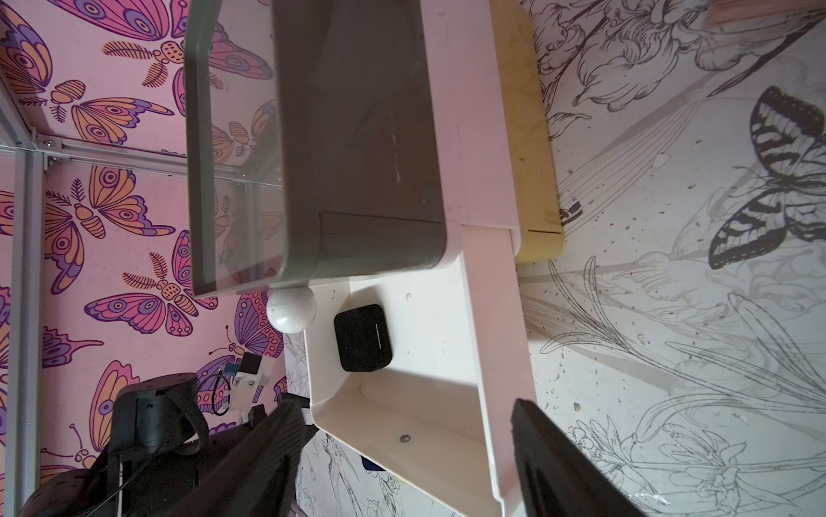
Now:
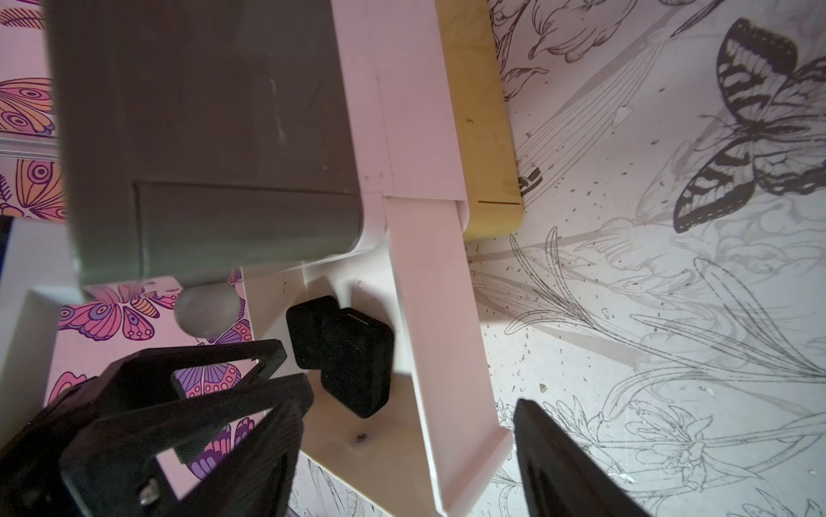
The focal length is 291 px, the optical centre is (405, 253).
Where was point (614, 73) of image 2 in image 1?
[654, 124]
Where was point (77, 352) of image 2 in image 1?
[125, 342]
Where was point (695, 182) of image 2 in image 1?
[729, 225]
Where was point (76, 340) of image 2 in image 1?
[126, 332]
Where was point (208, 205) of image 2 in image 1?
[357, 229]
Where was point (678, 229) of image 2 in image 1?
[713, 266]
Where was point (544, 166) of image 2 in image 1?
[584, 200]
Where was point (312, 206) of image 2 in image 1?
[415, 231]
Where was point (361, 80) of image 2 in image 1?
[447, 130]
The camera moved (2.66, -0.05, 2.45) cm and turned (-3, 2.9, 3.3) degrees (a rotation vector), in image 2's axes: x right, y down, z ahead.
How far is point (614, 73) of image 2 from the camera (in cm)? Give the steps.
Same point in image 1: (654, 124)
Lens distortion: small, but non-square pixels can throw off triangulation
Depth ~ 16.6 cm
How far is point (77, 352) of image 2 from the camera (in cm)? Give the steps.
Same point in image 1: (125, 342)
Lens distortion: small
Corrected for the turn = (125, 342) rotated by (3, -2.9, -3.3) degrees = (106, 347)
Shift in x = 106 - 77 = 29 px
Pixels from centre = 106 - 405 = -299 px
Depth = (focal length * move right - pixels from centre * move ahead) / shift = (291 * 2.66 - (-299) * 2.45) / 29 = (774.06 - (-732.55)) / 29 = 1506.61 / 29 = 52.0 cm
